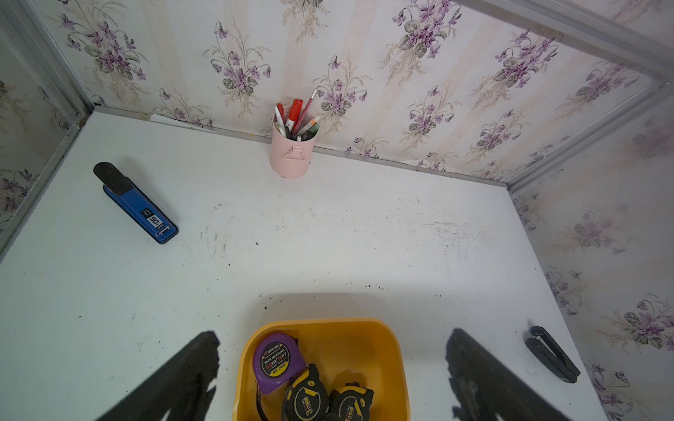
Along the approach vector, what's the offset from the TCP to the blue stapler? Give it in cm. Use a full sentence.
Moving straight along its axis, the tool tip reaches the level of the blue stapler after 28.7cm.

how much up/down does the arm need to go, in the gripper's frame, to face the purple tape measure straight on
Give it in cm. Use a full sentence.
Measured in the wrist cam image, the purple tape measure's vertical distance from the end effector's aim line is 25.9cm down.

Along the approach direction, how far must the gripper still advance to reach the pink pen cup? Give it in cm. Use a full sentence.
The approach-axis offset between the TCP and the pink pen cup is 40.5cm.

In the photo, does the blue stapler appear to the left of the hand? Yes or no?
Yes.

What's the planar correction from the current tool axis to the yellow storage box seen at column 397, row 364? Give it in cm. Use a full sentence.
To point right at the yellow storage box, I need to shift 10.2cm to the right and 28.9cm down.

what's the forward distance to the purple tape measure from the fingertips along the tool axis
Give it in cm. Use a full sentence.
Ignoring sideways offset, the purple tape measure is ahead of the fingertips along the gripper's pointing direction by 15.7cm.

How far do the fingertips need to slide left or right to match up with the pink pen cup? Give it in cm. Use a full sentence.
The off-center distance of the pink pen cup from the gripper centerline is 8.0cm to the left.

